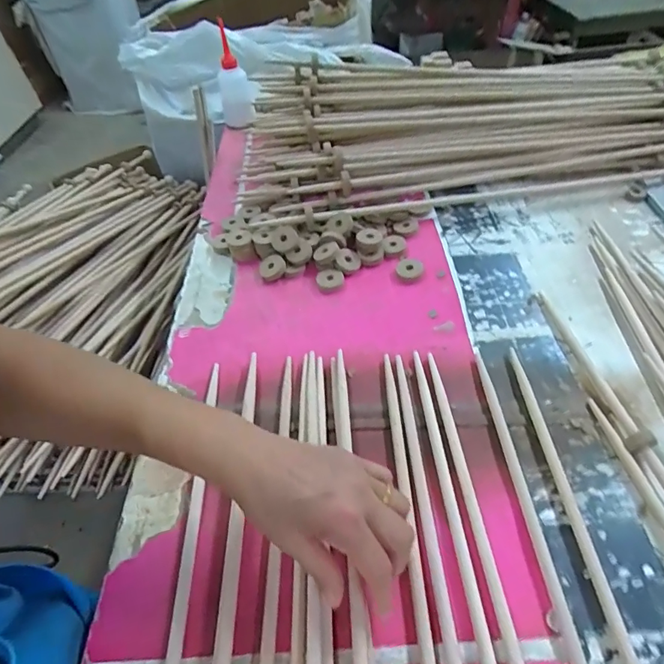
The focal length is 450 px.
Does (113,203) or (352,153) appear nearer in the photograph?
(352,153)

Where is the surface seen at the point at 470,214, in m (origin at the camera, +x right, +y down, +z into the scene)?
(0.201, -0.171, 0.660)

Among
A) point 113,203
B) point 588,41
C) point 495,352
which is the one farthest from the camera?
point 588,41

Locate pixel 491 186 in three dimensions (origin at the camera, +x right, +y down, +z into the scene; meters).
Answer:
(0.239, -0.218, 0.680)

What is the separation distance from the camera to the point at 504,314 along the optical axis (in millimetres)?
536

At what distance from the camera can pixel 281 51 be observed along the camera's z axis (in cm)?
96.9

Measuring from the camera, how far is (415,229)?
0.632m

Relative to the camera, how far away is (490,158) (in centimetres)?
68.3

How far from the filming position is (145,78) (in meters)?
1.026

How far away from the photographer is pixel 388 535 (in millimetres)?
317

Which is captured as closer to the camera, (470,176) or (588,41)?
(470,176)

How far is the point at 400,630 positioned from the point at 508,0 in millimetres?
2790

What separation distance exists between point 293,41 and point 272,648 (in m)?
1.071

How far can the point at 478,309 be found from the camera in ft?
1.781

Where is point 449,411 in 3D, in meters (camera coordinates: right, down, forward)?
(0.116, 0.078, 0.448)

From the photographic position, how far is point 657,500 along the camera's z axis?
387 millimetres

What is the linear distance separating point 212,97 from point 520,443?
865 millimetres

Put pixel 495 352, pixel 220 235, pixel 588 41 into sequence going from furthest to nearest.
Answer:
pixel 588 41 > pixel 220 235 > pixel 495 352

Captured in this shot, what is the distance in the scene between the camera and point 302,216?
62.1 cm

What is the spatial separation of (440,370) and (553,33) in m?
2.249

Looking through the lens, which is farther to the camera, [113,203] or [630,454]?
[113,203]

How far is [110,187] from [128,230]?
0.578 feet

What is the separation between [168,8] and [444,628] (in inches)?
58.37
